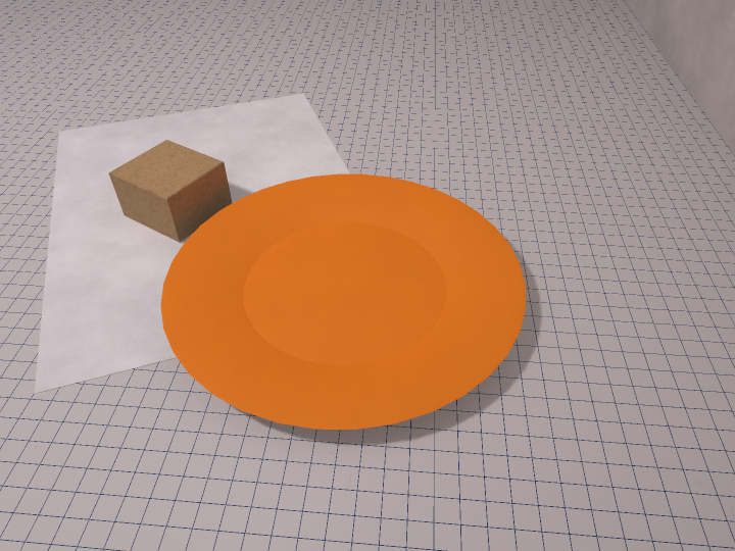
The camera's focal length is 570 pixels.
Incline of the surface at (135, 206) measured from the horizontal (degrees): 90°
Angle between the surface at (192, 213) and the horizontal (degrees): 90°
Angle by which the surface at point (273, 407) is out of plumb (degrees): 79°
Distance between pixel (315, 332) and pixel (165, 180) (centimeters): 18.7 cm
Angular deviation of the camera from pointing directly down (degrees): 47°
